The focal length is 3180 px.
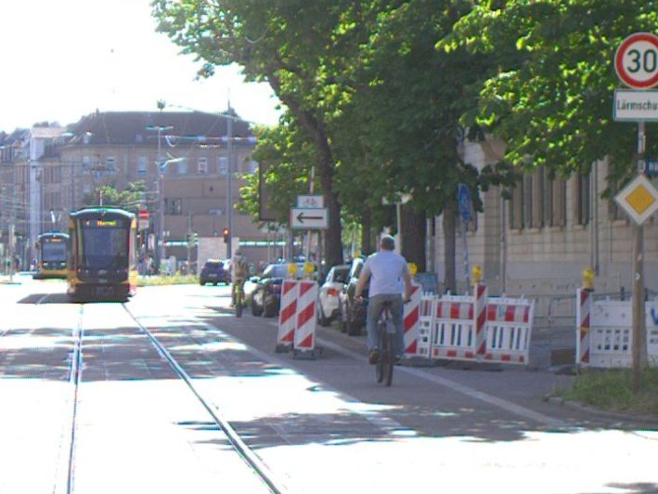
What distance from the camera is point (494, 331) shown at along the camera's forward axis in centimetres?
4912

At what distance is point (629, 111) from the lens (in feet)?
118

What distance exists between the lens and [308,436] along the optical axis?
2780 centimetres

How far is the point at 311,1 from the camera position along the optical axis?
2241 inches

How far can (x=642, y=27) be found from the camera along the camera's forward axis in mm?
34043

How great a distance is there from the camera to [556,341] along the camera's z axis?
4813 centimetres

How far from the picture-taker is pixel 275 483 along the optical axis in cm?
2171

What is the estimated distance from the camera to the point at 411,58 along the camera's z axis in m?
54.5

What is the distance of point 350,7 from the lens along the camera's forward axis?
57577 mm
